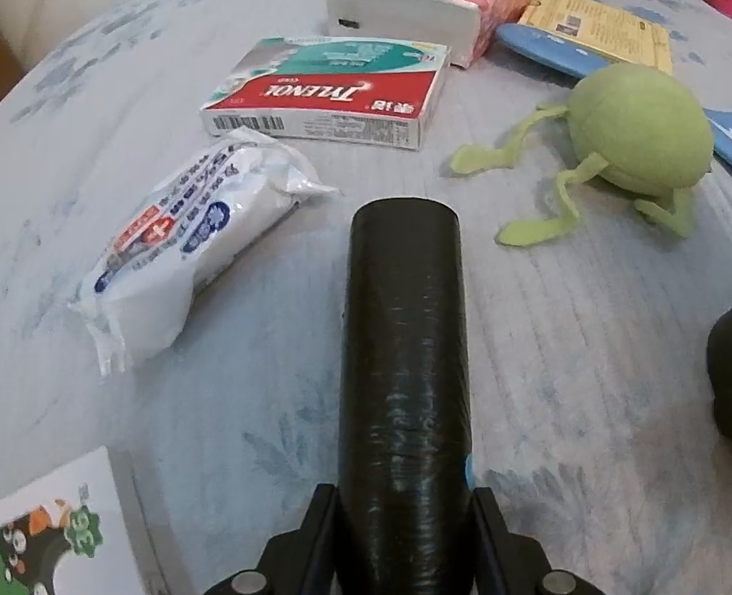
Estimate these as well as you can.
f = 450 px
What's the z-distance of pixel (137, 142) from the camera? Tell me briefly. Answer: It's about 8.5 inches away.
How far is pixel (599, 308) located from pixel (408, 419)? Tell me briefly. Answer: About 3.4 inches, straight-line.
Pixel (191, 166) and pixel (439, 281): which is further from the camera? Tell me briefly. Answer: The farther one is pixel (191, 166).
Please determine how far apart pixel (439, 281) and pixel (469, 122) are. Tell me briefly. Answer: Close to 4.3 inches.
By what amount is pixel (599, 308) deeper than pixel (408, 419)? Tell me briefly. Answer: Around 1.6 inches, I think.
Compare the depth of pixel (469, 122) and pixel (583, 405); which is closer to the camera? Tell me briefly. Answer: Pixel (583, 405) is in front.
How far is pixel (191, 166) to pixel (583, 405)? Tell me briefly. Answer: It comes to 6.5 inches.
